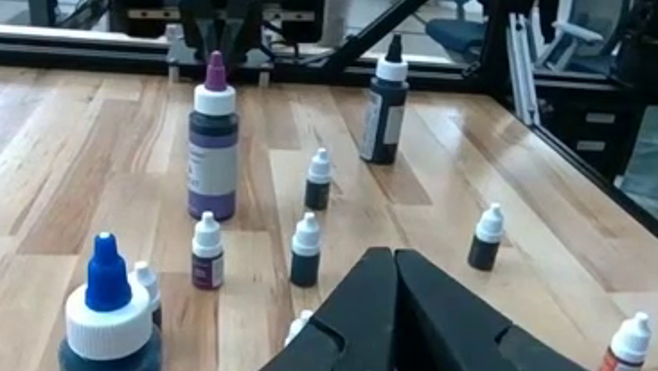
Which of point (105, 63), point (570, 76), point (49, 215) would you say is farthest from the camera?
point (570, 76)

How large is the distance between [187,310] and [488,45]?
0.568 metres

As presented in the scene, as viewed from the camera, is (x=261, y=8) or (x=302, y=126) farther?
(x=302, y=126)

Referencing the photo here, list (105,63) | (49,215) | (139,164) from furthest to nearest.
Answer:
(105,63), (139,164), (49,215)

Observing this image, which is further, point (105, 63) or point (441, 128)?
point (105, 63)

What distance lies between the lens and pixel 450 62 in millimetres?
787

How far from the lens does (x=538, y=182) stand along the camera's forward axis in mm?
552

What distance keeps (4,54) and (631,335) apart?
687mm

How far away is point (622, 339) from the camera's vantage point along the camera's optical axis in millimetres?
305

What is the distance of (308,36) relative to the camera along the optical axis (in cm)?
57.3

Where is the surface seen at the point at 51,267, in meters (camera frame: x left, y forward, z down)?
(0.172, 0.365, 0.051)

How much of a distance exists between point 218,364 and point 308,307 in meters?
0.070

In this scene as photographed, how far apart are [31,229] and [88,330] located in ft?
0.792

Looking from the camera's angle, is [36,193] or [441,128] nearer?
[36,193]

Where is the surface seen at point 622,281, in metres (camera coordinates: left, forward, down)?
(-0.215, 0.417, 0.070)

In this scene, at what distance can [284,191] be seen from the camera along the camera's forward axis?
485 millimetres

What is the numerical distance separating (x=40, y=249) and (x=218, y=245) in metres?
0.122

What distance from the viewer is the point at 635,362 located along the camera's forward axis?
0.995ft

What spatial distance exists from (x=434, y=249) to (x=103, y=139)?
12.43 inches

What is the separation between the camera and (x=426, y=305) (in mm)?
82

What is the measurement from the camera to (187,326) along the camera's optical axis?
332 millimetres

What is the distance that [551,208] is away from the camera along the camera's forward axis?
1.670 feet

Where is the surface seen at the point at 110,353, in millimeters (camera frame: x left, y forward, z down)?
(72, 194, 55)
